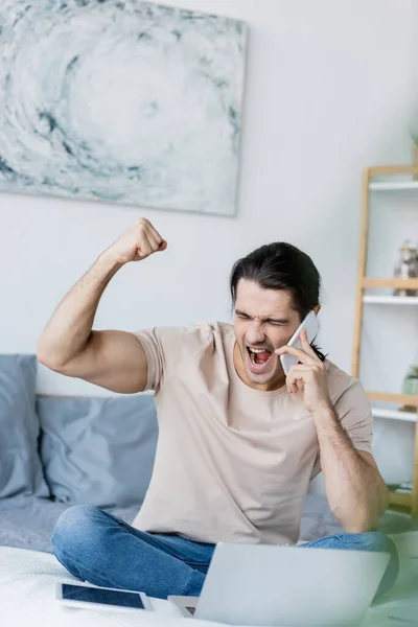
Q1. The surface at (190,196) and the smartphone held to ear @ (297,342): distance, in m?
A1. 1.59 m

Q2. Is the gray pillow @ (98,448) further away from the camera than the smartphone held to ear @ (297,342)? Answer yes or no.
A2. yes

Q3. Measure the straight-line distance from the surface at (10,169) to the laptop @ (285,586). (Unit: m)
A3. 2.29 m

Q4. Need to know the nearer one: the laptop or the man.
A4. the laptop

Q5. Estimate the true distance between the man @ (219,426) and the surface at (379,372). (Unit: m)
A5. 1.88 m

